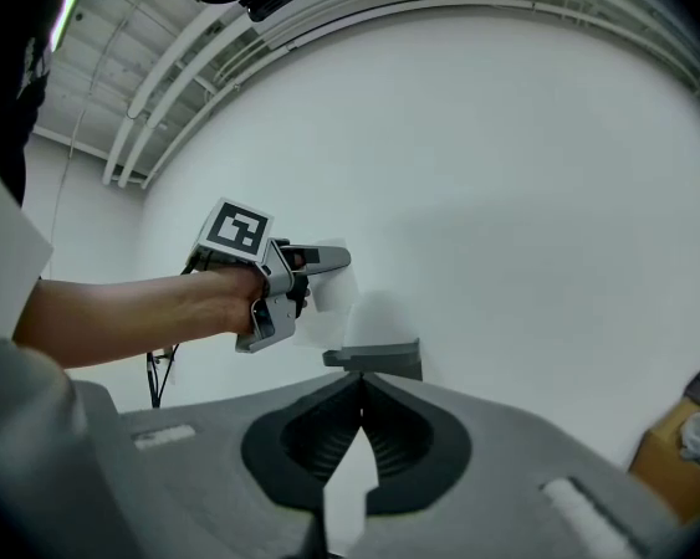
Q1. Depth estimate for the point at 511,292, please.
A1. Roughly 0.293m.

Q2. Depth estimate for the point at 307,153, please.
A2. Roughly 0.501m.

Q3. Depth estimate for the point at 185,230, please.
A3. Roughly 0.750m.

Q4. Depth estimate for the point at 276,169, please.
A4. Roughly 0.541m.

